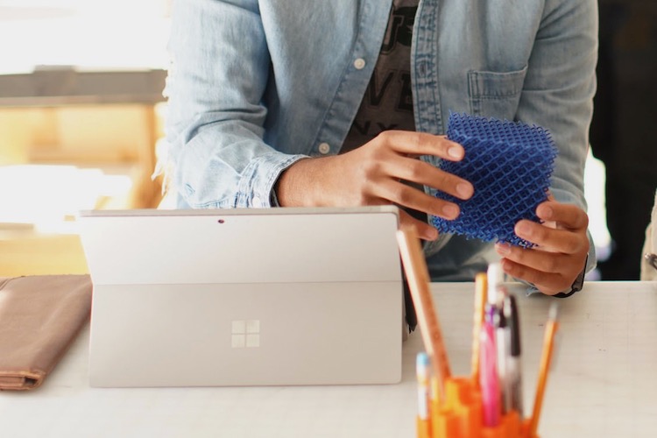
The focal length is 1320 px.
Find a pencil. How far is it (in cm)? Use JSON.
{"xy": [423, 304], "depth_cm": 100.3}
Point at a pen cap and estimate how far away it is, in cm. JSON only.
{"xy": [512, 323], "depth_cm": 98.0}
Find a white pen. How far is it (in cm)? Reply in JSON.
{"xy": [499, 328], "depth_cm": 98.0}
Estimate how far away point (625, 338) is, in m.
1.473
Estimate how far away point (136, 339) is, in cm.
136.4
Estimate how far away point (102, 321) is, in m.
1.366
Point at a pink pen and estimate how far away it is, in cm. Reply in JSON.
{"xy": [489, 373], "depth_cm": 97.9}
